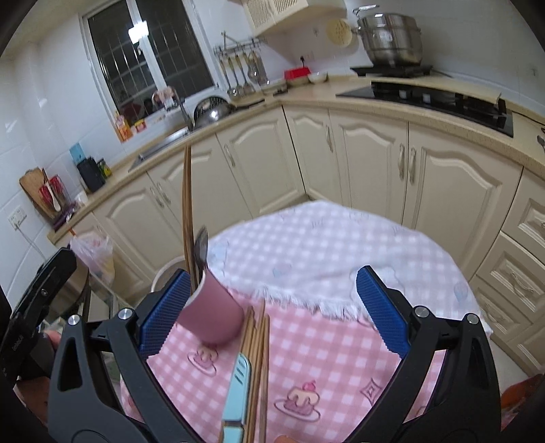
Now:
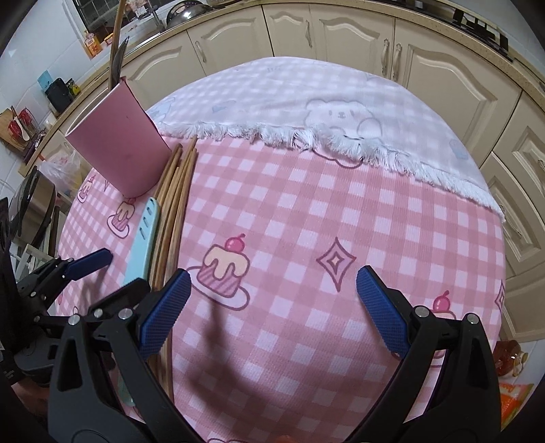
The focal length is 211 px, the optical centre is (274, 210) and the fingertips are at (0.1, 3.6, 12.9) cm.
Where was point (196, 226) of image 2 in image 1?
[279, 375]
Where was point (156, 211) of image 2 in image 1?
[248, 366]
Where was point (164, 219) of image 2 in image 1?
[253, 369]
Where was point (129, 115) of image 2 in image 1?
[217, 298]
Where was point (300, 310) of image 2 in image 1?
[350, 417]
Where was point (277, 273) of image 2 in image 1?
[336, 400]
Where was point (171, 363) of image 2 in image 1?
out of view
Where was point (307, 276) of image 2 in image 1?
[354, 400]
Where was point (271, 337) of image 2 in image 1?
[333, 432]
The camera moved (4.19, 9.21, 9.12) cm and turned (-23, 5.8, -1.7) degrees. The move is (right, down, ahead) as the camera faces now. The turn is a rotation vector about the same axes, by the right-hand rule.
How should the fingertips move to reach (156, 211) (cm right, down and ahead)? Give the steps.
In image 1: (248, 366)
Lens distortion: too large to triangulate
Depth ≈ 16.5 cm
Right of the camera ≈ -10.3 cm
Down from the camera ≈ 0.1 cm
From the fingertips = (right, down, depth) - fingertips = (-10.3, 0.1, 16.5) - (0.1, 3.6, 12.9) = (-10.4, -3.5, 3.6) cm
Between the fingers? no
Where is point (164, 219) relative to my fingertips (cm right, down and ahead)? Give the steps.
In image 1: (253, 369)
Lens distortion: too large to triangulate
Depth ≈ 16.7 cm
Right of the camera ≈ -9.6 cm
Down from the camera ≈ 0.8 cm
From the fingertips = (right, down, depth) - fingertips = (-9.6, 0.8, 16.7) - (0.1, 3.6, 12.9) = (-9.7, -2.8, 3.8) cm
Between the fingers? no
